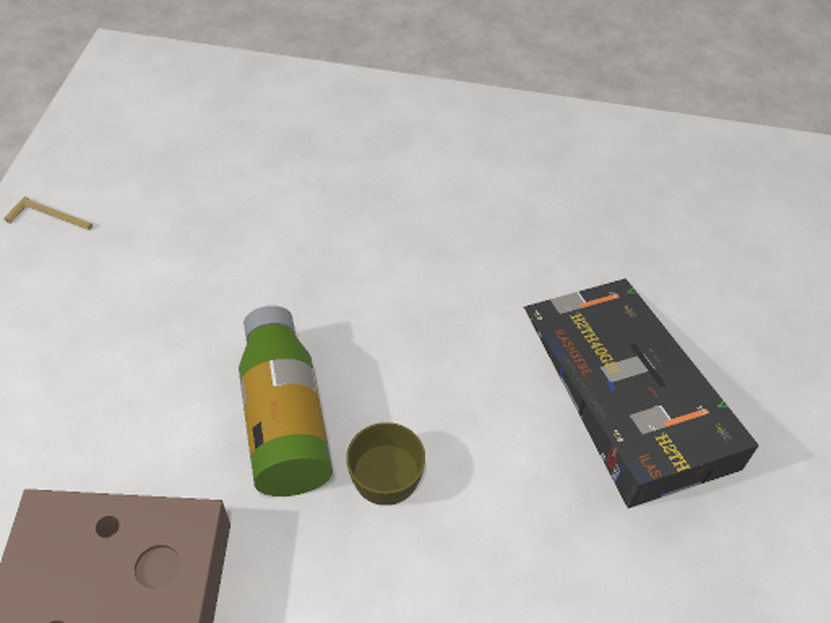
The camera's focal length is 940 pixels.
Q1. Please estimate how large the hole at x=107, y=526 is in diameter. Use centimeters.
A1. 1.2 centimeters.

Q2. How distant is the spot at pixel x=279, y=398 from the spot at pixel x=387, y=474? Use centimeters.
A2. 7.7 centimeters.

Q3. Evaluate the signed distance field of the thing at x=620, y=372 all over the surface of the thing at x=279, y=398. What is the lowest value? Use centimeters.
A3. 14.6 centimeters.

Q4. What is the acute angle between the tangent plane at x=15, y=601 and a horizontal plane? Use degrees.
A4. 0°.

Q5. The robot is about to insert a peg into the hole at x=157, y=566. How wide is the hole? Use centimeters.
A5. 2.3 centimeters.

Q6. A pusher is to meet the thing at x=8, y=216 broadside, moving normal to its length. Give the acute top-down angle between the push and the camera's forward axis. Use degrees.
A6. 24°.

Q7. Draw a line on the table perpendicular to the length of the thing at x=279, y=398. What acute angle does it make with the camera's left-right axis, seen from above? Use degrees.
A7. 14°.

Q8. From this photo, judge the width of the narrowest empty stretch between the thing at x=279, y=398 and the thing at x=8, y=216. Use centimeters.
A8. 15.2 centimeters.

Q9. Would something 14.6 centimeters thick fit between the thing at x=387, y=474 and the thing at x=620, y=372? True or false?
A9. False.

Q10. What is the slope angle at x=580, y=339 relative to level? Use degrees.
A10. 12°.

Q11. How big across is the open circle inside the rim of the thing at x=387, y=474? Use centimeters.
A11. 4.2 centimeters.

